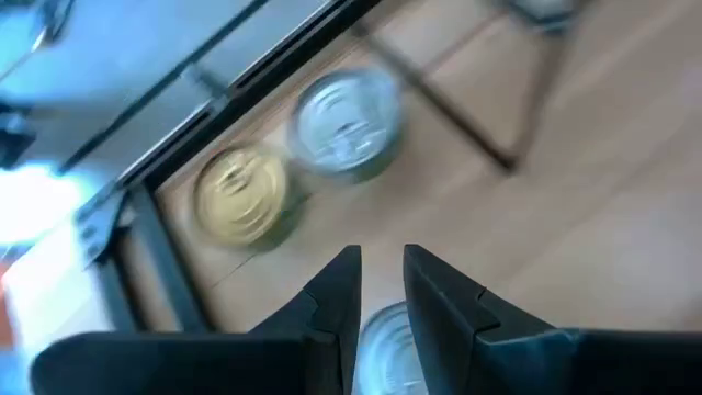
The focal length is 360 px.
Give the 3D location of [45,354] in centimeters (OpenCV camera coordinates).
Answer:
(-3.1, 1.5, 3.5)

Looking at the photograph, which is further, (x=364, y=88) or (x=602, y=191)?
(x=364, y=88)

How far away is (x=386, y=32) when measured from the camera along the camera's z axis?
318 mm

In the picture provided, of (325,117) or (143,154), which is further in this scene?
(143,154)

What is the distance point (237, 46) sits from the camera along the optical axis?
1.148 ft

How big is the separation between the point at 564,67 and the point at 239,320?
0.31m

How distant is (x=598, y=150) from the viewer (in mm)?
237

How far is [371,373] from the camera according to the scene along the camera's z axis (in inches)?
8.21

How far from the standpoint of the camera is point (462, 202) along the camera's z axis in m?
0.25

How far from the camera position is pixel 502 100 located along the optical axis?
267mm

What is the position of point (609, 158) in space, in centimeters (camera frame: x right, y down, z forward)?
(17.0, -2.8, 23.3)

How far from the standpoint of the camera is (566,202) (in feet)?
0.77

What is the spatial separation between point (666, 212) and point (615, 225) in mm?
29

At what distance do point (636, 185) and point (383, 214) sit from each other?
0.542 ft

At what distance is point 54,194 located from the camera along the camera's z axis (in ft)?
1.28

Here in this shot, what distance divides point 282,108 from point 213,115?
0.06 meters

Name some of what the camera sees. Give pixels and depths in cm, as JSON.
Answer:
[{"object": "silver tin", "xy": [384, 351], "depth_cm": 21.0}]
